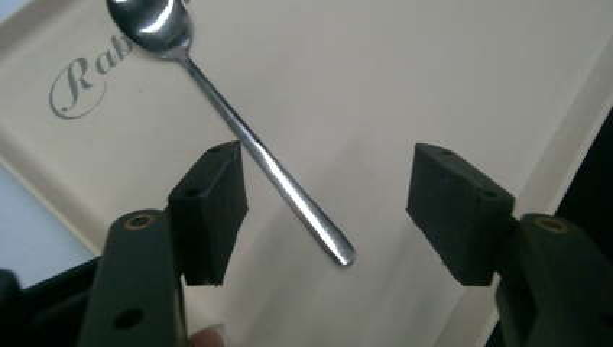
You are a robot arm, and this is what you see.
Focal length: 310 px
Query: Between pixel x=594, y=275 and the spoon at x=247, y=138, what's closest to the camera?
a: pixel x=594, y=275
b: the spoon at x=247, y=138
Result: a
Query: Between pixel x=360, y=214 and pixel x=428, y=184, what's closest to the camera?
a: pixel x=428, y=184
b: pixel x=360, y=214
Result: a
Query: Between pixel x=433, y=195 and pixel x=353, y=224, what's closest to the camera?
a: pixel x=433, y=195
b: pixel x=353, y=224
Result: a
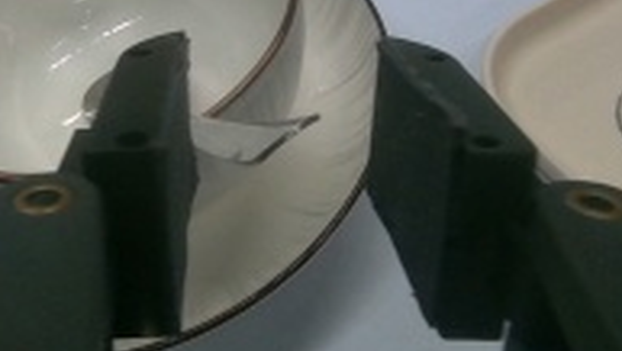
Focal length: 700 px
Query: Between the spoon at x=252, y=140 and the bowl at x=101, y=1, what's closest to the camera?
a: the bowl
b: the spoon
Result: b
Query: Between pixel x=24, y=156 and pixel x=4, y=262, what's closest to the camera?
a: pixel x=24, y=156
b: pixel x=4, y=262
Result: b
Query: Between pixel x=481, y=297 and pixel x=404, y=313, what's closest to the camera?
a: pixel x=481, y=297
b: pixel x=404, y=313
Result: a
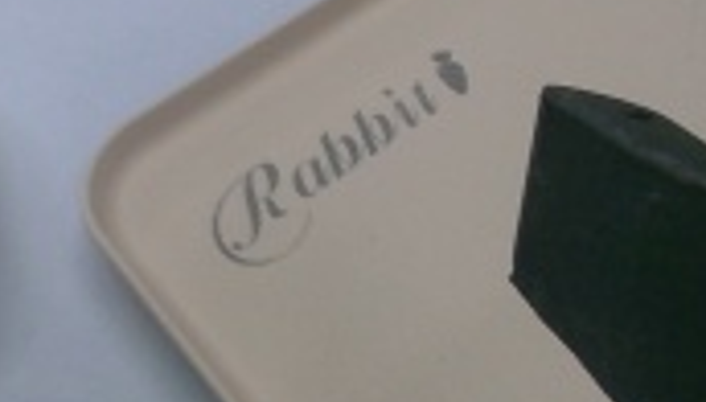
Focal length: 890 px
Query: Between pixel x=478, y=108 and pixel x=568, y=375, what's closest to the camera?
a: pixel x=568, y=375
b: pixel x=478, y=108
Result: a
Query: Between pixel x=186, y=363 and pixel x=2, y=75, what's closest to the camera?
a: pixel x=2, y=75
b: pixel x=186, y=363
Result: b
